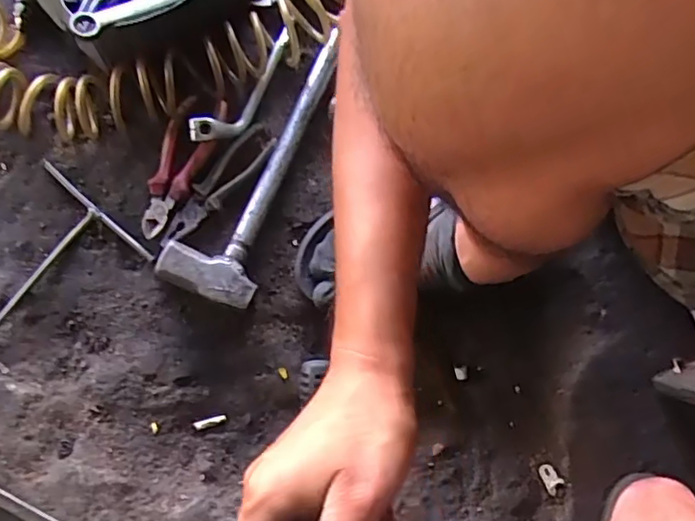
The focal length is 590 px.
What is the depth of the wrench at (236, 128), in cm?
68.0
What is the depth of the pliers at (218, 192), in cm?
67.7
